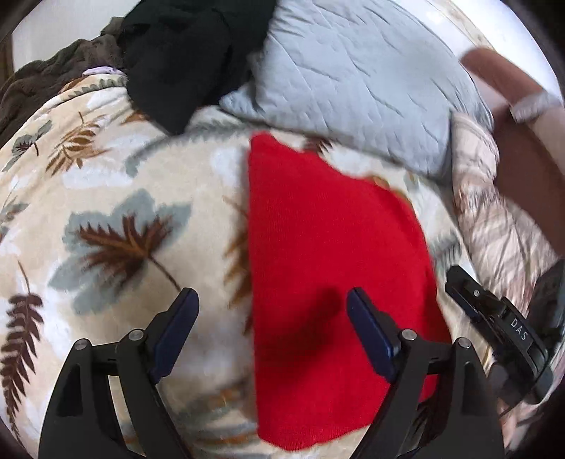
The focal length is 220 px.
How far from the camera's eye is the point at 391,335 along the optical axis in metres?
0.07

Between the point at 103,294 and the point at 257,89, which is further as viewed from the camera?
the point at 257,89

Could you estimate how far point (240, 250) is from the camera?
0.20 metres

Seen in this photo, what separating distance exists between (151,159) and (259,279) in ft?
0.68

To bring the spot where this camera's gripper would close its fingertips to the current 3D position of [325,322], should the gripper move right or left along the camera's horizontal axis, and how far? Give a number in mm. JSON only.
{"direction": "right", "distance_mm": 37}

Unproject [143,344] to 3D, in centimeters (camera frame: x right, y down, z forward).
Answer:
(-4.8, 4.2, 6.3)

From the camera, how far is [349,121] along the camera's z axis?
0.30m

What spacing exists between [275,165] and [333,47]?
0.23 metres

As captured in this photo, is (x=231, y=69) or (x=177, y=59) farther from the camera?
(x=231, y=69)

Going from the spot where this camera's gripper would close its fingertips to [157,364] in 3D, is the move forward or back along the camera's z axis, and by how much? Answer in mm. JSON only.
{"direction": "back", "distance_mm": 73}

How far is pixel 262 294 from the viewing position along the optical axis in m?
0.15

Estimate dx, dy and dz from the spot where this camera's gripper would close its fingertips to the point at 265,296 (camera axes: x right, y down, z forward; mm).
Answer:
(-4, 11, 17)

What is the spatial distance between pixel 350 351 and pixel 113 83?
0.56m

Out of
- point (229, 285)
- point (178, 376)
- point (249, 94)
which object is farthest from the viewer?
point (249, 94)

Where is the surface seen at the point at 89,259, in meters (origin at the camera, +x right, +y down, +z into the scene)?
(-0.175, 0.028, 0.153)

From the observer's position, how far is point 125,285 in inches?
6.08

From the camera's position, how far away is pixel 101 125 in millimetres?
242

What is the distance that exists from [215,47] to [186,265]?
0.924ft

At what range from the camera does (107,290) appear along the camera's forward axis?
14.6 cm

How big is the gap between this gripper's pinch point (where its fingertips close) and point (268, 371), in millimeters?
60

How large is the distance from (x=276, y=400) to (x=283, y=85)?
35.2cm

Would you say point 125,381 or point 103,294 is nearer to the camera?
point 125,381

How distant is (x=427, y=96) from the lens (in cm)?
28.6

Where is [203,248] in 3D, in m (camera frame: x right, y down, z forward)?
(-0.063, 0.017, 0.194)

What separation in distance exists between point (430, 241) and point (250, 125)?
1.105 feet

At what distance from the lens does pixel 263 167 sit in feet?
0.70

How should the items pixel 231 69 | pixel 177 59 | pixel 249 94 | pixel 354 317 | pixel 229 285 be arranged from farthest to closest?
pixel 249 94 → pixel 231 69 → pixel 177 59 → pixel 229 285 → pixel 354 317
